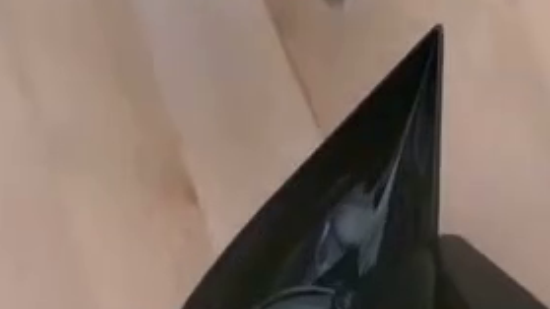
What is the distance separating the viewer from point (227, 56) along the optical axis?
230mm

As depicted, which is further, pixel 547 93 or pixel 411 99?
pixel 547 93

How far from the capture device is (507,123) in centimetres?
19.1

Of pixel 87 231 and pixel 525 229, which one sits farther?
pixel 87 231

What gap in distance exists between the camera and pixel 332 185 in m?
0.128

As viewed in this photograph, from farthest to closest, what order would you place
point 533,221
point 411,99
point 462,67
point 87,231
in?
point 87,231 > point 462,67 > point 533,221 > point 411,99

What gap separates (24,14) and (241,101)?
101 mm

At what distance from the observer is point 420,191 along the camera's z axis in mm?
115

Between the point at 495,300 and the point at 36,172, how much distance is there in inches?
7.81

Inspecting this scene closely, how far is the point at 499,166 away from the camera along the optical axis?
0.618 ft

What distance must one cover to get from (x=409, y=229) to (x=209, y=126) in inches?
4.71

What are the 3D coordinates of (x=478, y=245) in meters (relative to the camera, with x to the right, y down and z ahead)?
(0.061, 0.027, 0.184)

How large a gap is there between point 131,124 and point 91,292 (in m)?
0.058

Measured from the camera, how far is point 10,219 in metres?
0.238

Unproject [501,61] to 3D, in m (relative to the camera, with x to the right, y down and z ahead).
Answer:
(0.073, -0.030, 0.197)

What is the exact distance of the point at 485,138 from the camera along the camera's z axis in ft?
0.630

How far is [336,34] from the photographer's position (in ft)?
0.718
